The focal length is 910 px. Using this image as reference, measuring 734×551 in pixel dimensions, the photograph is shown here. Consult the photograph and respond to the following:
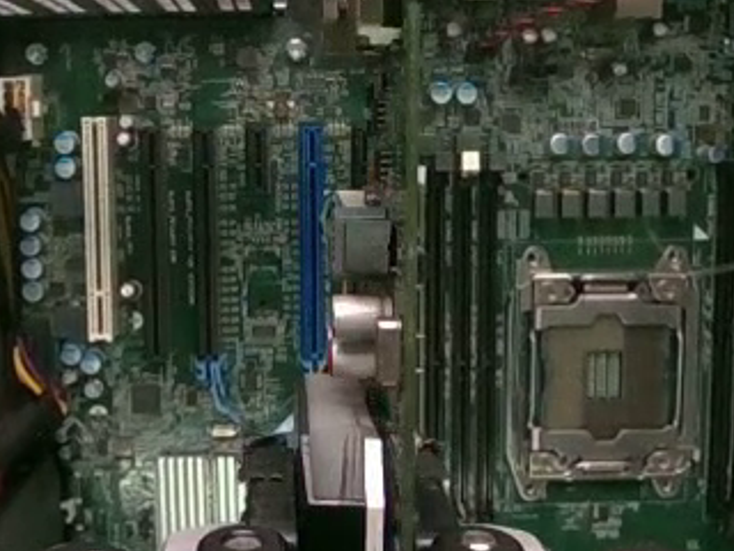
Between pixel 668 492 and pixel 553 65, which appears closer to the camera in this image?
pixel 553 65

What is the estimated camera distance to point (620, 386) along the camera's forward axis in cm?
37.2

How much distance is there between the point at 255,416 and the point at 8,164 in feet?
0.455

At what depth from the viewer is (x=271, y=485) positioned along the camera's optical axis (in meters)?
0.135

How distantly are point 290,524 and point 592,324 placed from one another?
266 mm

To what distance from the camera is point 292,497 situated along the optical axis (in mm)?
130

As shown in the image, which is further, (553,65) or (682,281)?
(682,281)

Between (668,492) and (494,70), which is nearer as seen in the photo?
(494,70)

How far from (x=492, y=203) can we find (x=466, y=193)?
0.010 meters

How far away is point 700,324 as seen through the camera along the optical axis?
0.373 meters

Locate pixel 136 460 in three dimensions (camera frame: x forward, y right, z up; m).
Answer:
(0.360, -0.092, -0.073)

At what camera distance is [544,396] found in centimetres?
37.0

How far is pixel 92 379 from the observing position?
35.3 centimetres

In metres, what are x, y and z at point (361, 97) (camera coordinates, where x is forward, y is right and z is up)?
(0.348, -0.002, 0.069)

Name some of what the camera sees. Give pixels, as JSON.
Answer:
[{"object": "thin green circuit-board gpu", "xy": [391, 338]}]

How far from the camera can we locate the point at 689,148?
1.188 ft

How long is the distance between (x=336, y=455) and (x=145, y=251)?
233 mm

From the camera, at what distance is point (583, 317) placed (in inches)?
14.31
